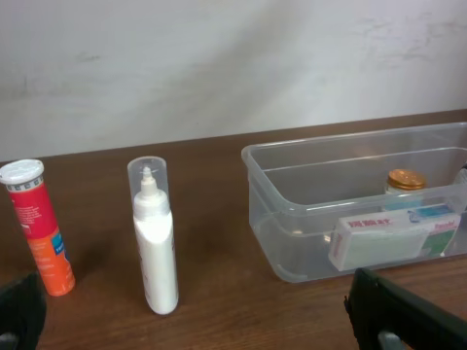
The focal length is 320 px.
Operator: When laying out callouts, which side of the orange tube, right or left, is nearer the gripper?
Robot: right
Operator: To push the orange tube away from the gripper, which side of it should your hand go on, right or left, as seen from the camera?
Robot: right
